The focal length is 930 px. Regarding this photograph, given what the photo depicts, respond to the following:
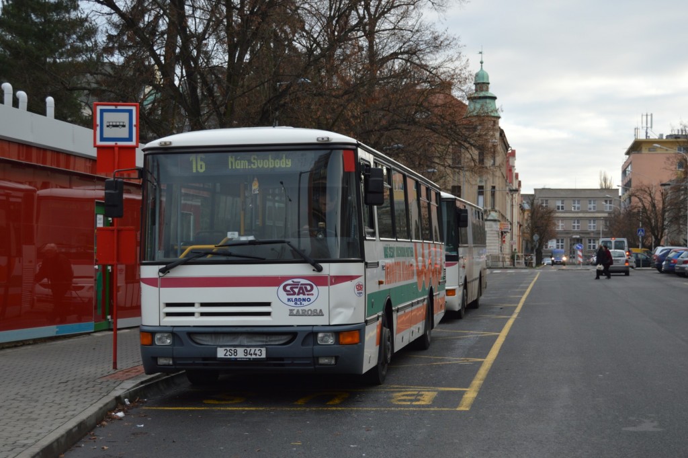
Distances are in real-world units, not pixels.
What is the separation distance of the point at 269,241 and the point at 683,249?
50.6m

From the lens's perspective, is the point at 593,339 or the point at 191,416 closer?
the point at 191,416

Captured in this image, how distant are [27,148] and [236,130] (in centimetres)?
559

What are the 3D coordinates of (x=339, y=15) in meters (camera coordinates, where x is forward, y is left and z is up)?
(24.78, 0.12, 5.70)

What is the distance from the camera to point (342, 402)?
964 centimetres

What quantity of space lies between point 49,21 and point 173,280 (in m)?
36.2

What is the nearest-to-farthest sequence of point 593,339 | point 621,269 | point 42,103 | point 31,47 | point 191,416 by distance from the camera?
point 191,416 → point 593,339 → point 42,103 → point 31,47 → point 621,269

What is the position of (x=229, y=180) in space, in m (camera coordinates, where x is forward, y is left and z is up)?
(9.52, 1.18, 0.50)

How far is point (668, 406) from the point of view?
9.16m

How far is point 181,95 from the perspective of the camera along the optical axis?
67.5ft

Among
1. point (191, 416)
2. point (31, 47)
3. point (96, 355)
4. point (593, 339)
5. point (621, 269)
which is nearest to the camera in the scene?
point (191, 416)

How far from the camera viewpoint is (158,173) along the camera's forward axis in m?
9.63

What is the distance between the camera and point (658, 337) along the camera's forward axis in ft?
53.4

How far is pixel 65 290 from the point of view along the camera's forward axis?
49.2 ft

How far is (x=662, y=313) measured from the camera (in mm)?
22141

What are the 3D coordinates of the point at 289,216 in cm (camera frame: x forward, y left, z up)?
(932, 54, 12)

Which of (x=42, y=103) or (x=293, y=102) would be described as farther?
(x=42, y=103)

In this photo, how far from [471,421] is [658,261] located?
55.6 metres

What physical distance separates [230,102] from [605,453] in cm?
1468

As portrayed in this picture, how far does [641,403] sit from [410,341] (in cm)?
405

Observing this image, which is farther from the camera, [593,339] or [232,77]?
[232,77]

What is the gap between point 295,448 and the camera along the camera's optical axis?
7387 millimetres

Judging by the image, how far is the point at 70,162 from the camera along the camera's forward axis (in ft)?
50.3
